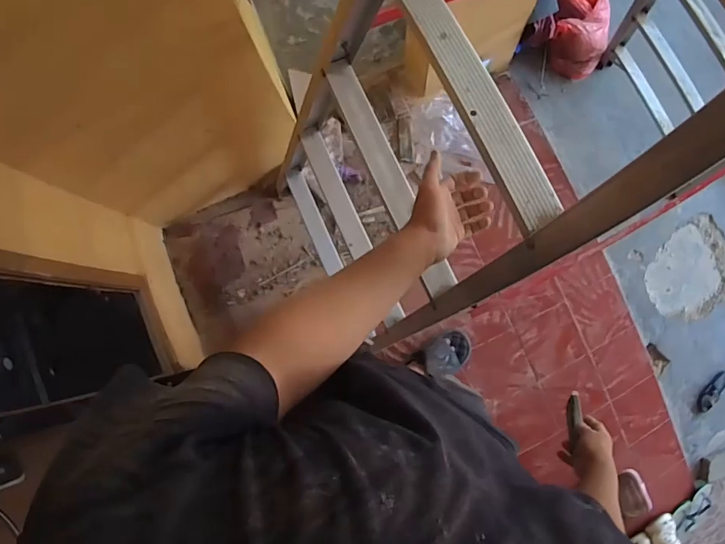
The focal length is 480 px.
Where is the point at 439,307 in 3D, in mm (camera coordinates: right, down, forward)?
(116, 54, 715)

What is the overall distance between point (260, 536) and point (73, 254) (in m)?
1.027

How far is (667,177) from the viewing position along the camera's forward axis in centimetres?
26.4

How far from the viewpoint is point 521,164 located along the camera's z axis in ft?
1.465

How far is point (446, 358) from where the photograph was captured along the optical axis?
4.607 ft

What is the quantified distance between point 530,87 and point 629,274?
778 mm

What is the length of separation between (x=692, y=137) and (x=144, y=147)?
99.5 centimetres

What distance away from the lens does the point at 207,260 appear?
5.149 feet

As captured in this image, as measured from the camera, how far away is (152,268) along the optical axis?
1.421 m

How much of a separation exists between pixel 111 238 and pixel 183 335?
1.192 feet

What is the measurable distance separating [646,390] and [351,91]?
143.0 cm

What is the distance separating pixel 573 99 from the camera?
1.574m

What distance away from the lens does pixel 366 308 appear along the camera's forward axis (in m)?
0.486

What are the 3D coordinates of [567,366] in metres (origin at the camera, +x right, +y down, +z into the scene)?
(0.665, 0.331, 1.451)

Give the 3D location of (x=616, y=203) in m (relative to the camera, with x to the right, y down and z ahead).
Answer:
(0.191, -0.048, 0.320)

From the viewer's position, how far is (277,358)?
0.420 m

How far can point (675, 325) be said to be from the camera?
1458 millimetres

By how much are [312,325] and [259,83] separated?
0.674m
